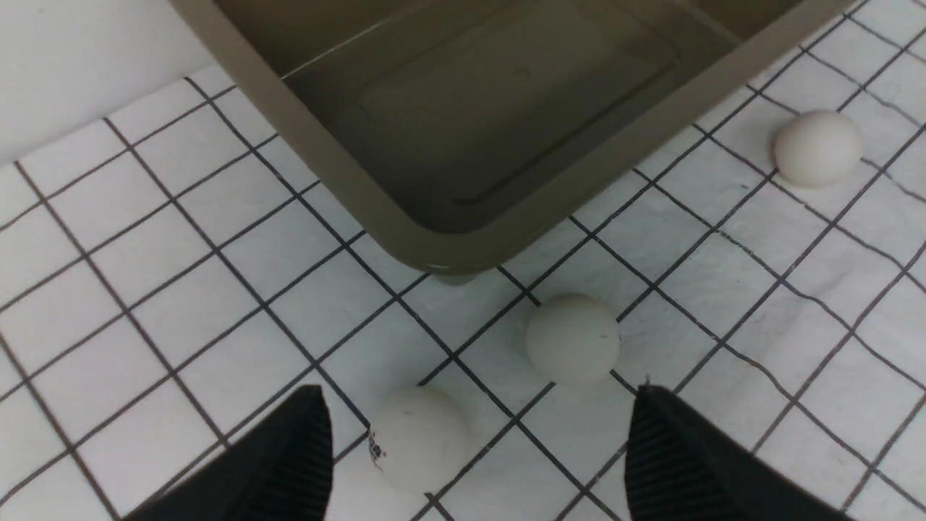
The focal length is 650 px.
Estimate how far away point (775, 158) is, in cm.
37.9
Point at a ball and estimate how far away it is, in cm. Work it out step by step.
Position in the image: (574, 331)
Edges: (527, 332), (619, 347)
Apparent span = sqrt((619 - 527)^2 + (347 - 332)^2) = 93 px
Actual span ≈ 4.0 cm
Distance = focal length * actual span / apparent span = 650 * 4.0 / 93 = 28.0 cm
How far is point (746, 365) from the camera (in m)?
0.308
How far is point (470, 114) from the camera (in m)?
0.375
